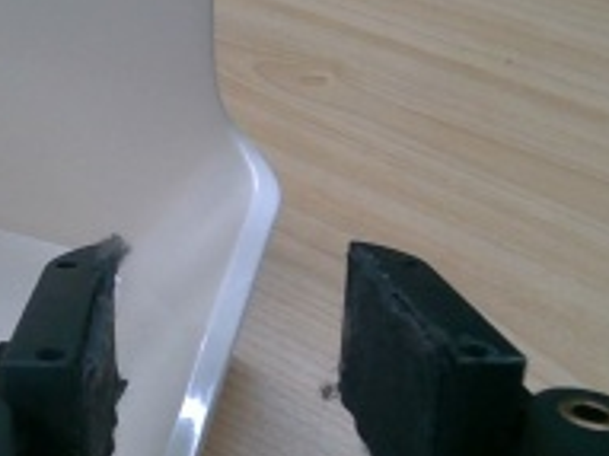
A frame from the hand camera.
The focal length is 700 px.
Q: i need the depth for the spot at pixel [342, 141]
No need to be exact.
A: Around 249mm.
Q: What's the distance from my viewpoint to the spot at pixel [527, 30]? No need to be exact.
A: Around 303mm.
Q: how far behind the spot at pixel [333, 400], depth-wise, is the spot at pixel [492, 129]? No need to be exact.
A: Around 76mm.
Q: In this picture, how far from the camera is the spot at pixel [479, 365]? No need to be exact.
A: Around 75mm.
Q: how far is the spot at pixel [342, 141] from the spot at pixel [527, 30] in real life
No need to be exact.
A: Around 105mm.
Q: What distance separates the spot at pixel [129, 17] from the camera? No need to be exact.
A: Around 150mm.
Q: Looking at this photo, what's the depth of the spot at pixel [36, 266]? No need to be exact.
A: Around 199mm.
